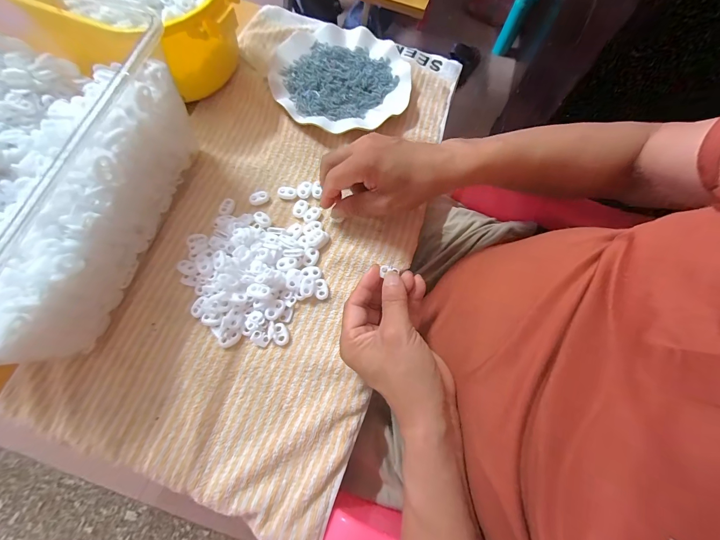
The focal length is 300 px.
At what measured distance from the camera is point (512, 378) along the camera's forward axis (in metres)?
0.23

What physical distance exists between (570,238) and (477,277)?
0.328 feet

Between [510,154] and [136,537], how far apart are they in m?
0.99

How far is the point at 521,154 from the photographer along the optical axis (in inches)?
12.14

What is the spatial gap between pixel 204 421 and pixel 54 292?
15.7 cm

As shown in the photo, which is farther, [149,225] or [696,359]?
[149,225]

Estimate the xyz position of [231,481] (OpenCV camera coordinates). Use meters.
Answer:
(-0.110, 0.182, 0.261)

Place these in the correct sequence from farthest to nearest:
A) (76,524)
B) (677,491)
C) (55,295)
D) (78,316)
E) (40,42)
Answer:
(76,524) → (40,42) → (78,316) → (55,295) → (677,491)

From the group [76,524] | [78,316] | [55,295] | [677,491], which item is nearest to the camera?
[677,491]

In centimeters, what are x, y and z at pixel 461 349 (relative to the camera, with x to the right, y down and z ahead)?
(8.8, 6.8, 26.2)

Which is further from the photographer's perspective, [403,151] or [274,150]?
[274,150]

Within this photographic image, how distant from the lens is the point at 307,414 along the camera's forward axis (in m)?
0.28

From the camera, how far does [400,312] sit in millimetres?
250

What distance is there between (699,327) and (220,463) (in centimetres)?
35.7

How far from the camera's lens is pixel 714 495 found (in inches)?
5.42

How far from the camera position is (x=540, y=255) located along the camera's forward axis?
28.3 cm

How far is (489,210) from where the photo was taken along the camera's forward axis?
435mm

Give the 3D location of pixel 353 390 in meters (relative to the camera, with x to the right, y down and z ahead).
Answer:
(-0.006, 0.116, 0.292)

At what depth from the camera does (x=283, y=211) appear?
14.03 inches

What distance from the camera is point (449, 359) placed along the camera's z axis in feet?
0.88

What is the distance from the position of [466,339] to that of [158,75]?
0.35 m

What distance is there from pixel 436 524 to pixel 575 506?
9.0 centimetres

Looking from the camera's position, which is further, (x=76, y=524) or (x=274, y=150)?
(x=76, y=524)
